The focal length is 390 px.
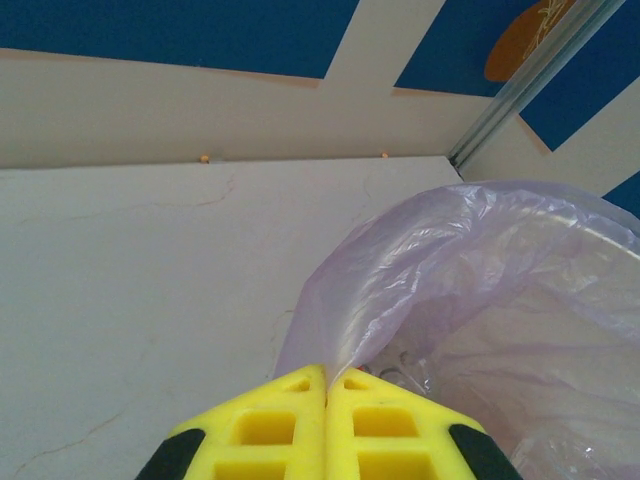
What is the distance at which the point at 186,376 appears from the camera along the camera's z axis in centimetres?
36.5

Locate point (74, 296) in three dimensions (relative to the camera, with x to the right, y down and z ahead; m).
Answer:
(-0.231, 0.054, 0.367)

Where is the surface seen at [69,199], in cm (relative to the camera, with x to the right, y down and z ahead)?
(-27.0, -4.3, 41.9)

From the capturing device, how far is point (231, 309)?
42.1 cm

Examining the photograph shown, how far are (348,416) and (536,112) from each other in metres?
0.78

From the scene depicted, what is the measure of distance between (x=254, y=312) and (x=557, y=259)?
0.33 m

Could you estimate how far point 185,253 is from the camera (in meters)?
0.44

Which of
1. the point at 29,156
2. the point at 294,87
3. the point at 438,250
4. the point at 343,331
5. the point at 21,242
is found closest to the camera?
the point at 343,331

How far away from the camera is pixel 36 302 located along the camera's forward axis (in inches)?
13.81

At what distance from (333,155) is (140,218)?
0.34 m

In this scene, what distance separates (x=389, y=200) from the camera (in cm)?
63.3

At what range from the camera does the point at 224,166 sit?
1.759 feet

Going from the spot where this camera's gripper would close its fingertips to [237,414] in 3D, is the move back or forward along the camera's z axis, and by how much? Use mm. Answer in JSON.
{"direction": "back", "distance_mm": 25}

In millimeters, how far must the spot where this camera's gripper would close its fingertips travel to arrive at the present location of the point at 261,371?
323

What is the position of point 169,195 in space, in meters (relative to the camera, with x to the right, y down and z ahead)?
(-0.182, -0.053, 0.474)

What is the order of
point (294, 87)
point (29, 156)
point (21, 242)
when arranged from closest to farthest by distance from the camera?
point (21, 242)
point (29, 156)
point (294, 87)

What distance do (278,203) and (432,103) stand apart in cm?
32.8

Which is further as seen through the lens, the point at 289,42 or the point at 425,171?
the point at 425,171

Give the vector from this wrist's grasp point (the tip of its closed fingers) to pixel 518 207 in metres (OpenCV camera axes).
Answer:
(0.071, -0.046, 0.049)

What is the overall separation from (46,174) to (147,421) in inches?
11.36

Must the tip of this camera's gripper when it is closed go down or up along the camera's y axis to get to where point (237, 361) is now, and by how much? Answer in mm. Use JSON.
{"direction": "down", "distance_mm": 87}

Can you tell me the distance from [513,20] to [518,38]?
0.156 ft

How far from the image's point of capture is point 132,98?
0.43m

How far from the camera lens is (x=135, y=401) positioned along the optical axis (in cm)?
33.7

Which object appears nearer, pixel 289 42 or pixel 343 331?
pixel 343 331

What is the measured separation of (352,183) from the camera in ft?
2.04

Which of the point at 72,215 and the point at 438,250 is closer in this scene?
the point at 438,250
